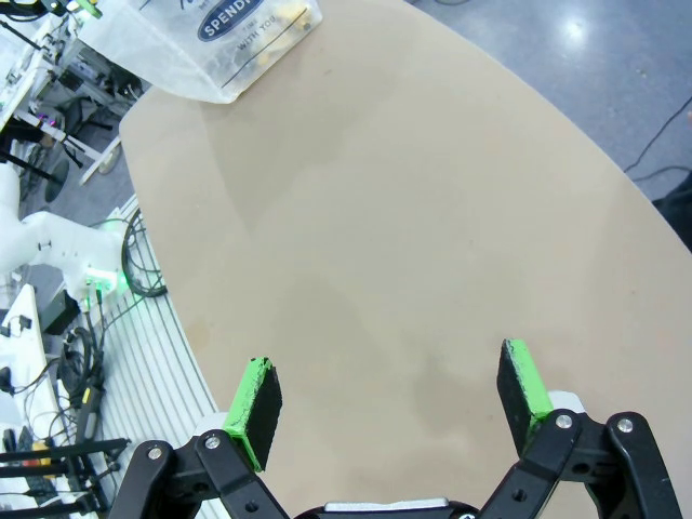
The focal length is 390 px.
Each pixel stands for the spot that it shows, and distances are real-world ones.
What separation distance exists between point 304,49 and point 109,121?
2377 mm

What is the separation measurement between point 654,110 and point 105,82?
3082 millimetres

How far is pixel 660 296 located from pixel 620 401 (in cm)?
13.1

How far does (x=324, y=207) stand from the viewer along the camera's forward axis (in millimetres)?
510

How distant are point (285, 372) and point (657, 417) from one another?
43.9cm

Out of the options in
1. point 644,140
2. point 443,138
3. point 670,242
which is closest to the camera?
point 670,242

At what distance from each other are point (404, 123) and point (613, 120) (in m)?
1.214

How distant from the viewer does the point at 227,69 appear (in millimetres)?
570

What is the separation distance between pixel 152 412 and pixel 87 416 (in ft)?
0.557

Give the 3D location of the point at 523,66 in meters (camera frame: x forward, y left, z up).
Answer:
(1.386, -0.718, 0.833)

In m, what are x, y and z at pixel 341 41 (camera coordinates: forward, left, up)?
(0.614, 0.019, 0.395)

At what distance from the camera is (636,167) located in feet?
3.708

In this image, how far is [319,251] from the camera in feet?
1.612

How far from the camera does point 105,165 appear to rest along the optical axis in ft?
6.734

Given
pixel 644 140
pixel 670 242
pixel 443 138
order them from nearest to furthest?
1. pixel 670 242
2. pixel 443 138
3. pixel 644 140

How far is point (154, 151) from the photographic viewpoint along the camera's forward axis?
0.663 m

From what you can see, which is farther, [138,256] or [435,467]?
[138,256]

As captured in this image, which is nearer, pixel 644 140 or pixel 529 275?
pixel 529 275

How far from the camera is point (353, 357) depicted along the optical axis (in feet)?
1.432

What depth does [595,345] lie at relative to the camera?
36.5 centimetres

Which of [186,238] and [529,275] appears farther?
[186,238]

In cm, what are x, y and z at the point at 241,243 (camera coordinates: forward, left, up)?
(52.9, 15.3, 3.1)

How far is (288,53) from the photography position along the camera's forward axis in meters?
0.641
